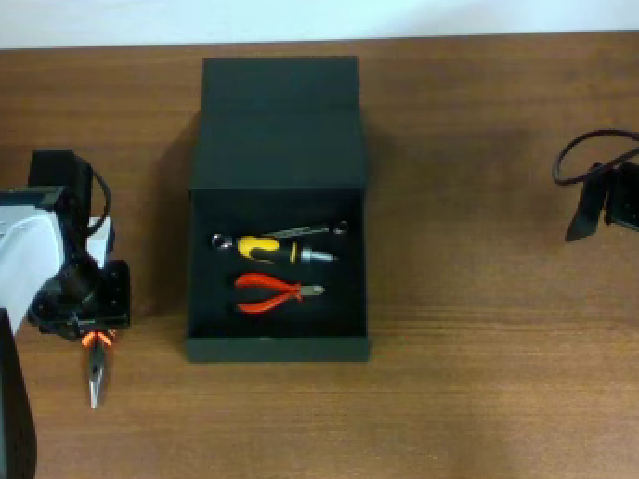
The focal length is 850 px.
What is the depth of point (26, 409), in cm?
55.1
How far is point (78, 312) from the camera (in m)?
0.848
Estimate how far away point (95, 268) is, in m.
0.832
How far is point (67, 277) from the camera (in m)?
0.780
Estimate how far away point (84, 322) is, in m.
0.861
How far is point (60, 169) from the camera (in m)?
0.784
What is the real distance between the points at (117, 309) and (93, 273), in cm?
5.5
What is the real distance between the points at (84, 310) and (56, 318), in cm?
3.4
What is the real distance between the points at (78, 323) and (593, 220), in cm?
51.1
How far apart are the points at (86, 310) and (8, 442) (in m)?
0.347
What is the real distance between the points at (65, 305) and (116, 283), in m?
0.064
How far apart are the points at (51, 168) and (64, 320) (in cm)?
16.1
